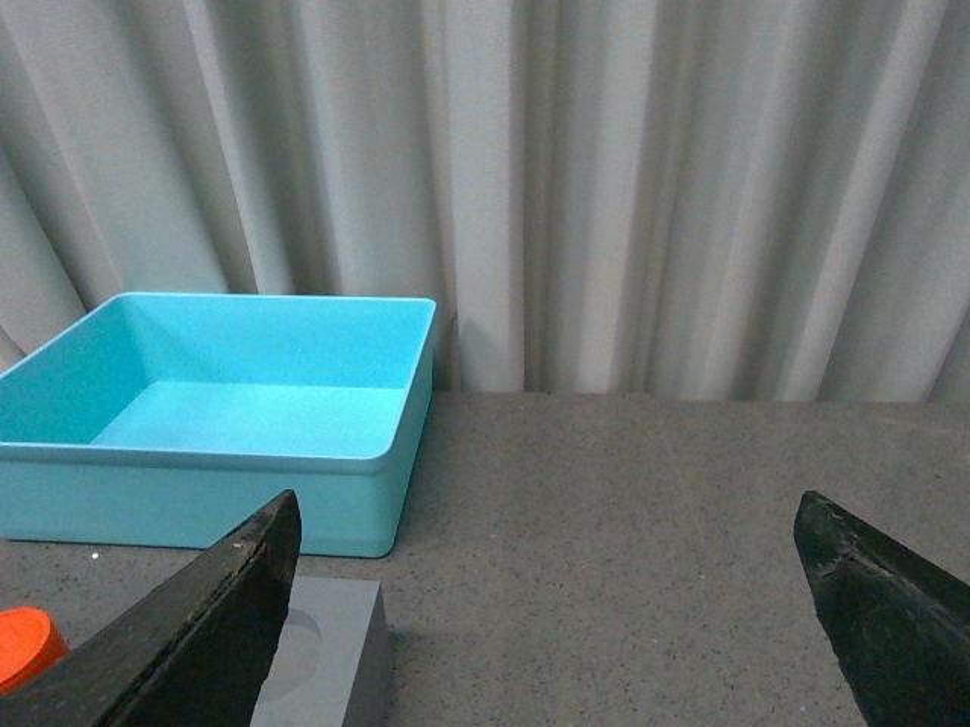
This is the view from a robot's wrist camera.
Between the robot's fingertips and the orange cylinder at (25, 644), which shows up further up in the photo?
the robot's fingertips
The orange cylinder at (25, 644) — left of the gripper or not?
yes
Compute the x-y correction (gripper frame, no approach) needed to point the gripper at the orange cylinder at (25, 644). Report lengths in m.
0.229 meters left, then 0.187 meters down
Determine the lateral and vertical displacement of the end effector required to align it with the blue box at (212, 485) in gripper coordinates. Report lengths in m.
0.188 meters left, then 0.193 meters down
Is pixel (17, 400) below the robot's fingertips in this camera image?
no
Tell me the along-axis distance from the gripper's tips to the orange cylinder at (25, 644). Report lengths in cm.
about 10.5 centimeters
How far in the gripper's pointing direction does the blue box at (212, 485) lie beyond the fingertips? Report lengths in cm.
about 22.7 centimeters
